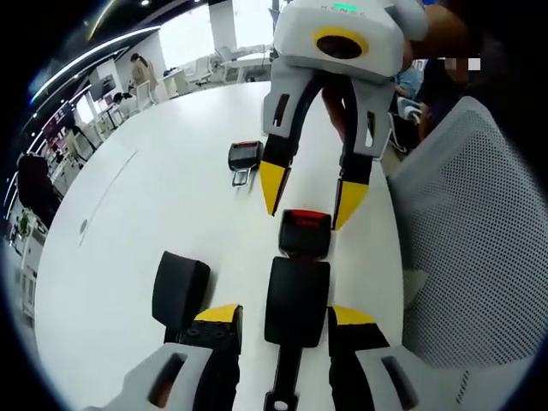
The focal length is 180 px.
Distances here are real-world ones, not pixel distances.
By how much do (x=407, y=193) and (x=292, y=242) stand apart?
0.186 m

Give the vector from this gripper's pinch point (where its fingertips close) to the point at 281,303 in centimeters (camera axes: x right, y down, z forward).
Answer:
(-0.5, 0.9, 2.0)

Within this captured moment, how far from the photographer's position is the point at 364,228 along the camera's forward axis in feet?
0.658

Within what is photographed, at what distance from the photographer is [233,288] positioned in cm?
17.0

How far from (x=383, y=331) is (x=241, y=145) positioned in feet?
0.994

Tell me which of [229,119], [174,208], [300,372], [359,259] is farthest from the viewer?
[229,119]

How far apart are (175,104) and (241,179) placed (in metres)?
0.608

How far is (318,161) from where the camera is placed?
10.38 inches

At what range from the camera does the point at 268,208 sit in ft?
0.555

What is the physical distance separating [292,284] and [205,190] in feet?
0.592

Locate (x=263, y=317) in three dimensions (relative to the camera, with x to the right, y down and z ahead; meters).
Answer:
(-0.019, 0.093, 0.154)

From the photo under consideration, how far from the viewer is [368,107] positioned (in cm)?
10.7

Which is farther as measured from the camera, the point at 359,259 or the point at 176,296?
the point at 359,259

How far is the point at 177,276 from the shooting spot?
145mm

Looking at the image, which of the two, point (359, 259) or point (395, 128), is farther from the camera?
point (395, 128)

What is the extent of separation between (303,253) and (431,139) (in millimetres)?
228

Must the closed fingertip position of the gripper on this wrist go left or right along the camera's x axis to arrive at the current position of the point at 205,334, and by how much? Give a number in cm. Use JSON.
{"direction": "left", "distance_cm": 4.0}

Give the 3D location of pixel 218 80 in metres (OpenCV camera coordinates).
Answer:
(-1.106, -2.395, 2.323)

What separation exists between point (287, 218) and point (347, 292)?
96mm

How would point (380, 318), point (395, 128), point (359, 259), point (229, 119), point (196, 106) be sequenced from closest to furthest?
point (380, 318) < point (359, 259) < point (229, 119) < point (196, 106) < point (395, 128)

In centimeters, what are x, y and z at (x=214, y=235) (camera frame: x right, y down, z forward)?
(-8.0, 1.9, 20.2)

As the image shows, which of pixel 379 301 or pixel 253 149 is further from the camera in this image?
pixel 253 149

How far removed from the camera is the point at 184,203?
9.05 inches

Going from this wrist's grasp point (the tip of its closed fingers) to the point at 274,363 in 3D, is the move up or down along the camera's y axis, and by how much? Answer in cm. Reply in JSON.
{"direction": "down", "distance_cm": 7.4}

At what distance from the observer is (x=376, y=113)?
10.8 centimetres

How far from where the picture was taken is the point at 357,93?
103 millimetres

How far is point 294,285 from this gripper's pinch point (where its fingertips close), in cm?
2.7
